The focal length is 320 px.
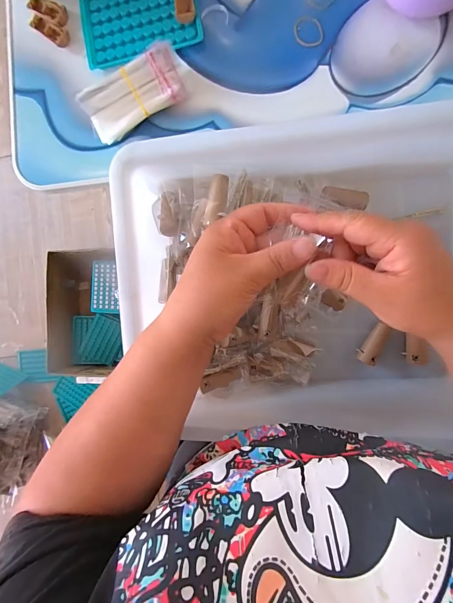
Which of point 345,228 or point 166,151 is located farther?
point 166,151

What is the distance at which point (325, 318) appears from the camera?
1.230 ft

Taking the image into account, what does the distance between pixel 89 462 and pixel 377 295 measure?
0.789 feet

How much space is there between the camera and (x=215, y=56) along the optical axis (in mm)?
352

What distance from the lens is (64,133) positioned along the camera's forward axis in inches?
14.63

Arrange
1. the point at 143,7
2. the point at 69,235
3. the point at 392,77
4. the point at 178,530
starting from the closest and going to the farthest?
the point at 178,530, the point at 392,77, the point at 143,7, the point at 69,235

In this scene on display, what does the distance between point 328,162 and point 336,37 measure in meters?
0.12

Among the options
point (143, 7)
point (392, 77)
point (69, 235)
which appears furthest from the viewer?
point (69, 235)

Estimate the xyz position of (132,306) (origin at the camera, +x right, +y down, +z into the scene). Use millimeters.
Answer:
(-93, 5, 316)

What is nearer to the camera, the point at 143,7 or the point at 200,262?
the point at 200,262

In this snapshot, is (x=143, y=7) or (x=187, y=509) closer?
(x=187, y=509)

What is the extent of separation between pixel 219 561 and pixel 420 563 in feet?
0.35

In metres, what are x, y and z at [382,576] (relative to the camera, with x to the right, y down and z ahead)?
(0.084, 0.149, 0.172)

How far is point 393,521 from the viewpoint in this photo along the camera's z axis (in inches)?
7.27

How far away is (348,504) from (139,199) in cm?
31.0

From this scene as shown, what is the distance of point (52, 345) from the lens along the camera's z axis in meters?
0.83

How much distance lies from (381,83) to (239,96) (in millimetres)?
146

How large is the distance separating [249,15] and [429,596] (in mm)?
503

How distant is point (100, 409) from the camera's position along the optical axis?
248 mm

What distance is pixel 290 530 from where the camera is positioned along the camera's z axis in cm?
19.1

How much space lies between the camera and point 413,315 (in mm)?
207

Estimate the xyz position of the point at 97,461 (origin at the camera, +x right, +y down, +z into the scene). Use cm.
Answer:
(-9.7, 12.1, 24.0)

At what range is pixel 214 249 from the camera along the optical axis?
22.8 centimetres
